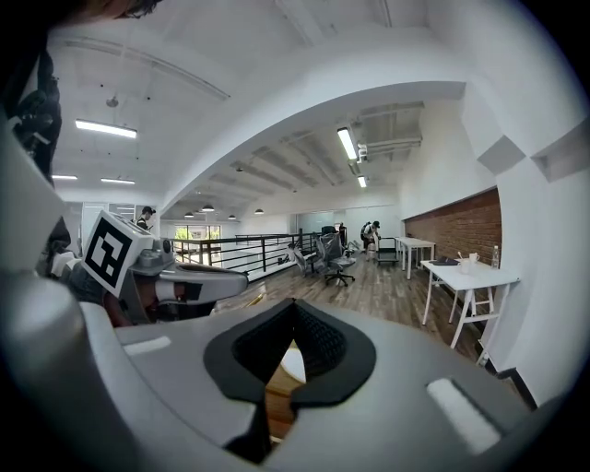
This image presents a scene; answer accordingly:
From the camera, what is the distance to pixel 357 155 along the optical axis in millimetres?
2826

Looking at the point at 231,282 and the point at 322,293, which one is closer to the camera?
the point at 231,282

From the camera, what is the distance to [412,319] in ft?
3.954

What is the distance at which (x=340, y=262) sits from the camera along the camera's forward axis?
2628 millimetres

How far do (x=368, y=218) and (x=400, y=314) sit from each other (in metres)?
3.982

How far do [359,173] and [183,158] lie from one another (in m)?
4.890

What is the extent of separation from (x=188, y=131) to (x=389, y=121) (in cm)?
447.3

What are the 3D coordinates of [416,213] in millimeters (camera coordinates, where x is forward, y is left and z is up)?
(2897, -3109, 414)

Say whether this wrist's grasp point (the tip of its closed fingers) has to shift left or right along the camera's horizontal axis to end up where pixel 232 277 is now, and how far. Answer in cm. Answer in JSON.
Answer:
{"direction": "left", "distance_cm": 7.0}

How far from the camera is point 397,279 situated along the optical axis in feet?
8.117

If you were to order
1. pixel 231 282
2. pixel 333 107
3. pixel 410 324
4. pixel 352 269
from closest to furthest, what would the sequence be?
pixel 231 282 → pixel 333 107 → pixel 410 324 → pixel 352 269

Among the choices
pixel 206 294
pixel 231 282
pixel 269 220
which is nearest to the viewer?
pixel 206 294

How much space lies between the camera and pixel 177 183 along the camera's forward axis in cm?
292.4

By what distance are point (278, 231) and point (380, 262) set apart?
3.505m

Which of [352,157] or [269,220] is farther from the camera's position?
[269,220]

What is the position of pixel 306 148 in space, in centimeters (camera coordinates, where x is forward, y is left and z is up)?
(350.2, -31.7, 221.3)

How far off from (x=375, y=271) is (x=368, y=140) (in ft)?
10.664

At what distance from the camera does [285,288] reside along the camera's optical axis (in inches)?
101.93

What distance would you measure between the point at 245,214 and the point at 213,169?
329.4 centimetres

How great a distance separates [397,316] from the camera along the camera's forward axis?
133.8cm

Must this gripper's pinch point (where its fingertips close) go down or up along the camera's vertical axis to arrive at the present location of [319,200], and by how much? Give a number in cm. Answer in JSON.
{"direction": "up", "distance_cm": 118.4}

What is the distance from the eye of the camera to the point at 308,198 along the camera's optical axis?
5389mm

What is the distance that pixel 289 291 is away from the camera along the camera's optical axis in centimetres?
242.0

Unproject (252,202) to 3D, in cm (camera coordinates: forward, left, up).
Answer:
(527.5, 167.8, 106.8)

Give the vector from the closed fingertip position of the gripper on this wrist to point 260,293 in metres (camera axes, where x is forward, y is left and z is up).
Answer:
(2.215, 0.610, -1.093)

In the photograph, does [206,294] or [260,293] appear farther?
[260,293]

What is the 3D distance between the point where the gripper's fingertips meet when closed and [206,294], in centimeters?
9.9
